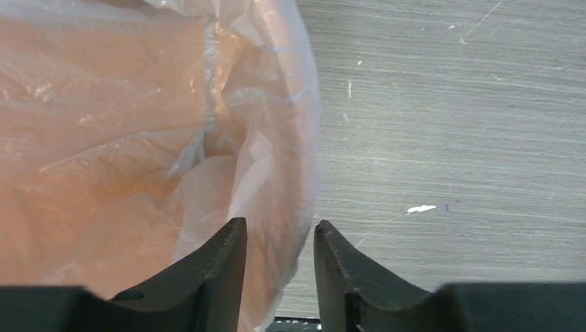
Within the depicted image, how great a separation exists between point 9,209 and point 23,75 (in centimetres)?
12.0

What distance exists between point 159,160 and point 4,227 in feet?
0.506

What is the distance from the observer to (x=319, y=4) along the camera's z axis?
0.331 metres

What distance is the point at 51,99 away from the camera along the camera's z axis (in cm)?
31.3

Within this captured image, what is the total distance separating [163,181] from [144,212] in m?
0.032

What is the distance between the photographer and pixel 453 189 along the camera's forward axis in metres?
0.392

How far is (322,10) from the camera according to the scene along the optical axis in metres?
0.332

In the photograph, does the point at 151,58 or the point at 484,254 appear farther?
the point at 484,254

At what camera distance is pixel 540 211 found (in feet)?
1.331

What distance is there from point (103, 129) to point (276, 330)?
0.966 ft

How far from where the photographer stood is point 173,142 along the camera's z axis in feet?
1.067

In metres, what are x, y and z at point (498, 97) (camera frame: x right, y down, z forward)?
(0.199, -0.066, 0.365)

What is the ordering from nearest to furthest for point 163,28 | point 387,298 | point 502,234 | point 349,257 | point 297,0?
point 387,298 < point 349,257 < point 163,28 < point 297,0 < point 502,234

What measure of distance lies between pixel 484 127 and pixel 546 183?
100 millimetres

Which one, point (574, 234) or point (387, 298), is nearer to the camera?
point (387, 298)

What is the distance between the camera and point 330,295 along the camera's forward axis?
0.344 feet

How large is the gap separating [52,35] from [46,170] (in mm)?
115

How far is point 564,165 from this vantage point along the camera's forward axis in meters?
0.390

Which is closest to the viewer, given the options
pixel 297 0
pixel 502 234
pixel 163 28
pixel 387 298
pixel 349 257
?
pixel 387 298

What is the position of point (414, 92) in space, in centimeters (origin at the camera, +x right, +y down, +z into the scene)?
(11.5, -7.0, 35.9)

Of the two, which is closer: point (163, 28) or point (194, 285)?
point (194, 285)

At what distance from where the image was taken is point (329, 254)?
0.110 metres

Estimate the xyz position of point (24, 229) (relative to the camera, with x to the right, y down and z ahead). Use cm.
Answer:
(-24.2, 5.7, 32.5)
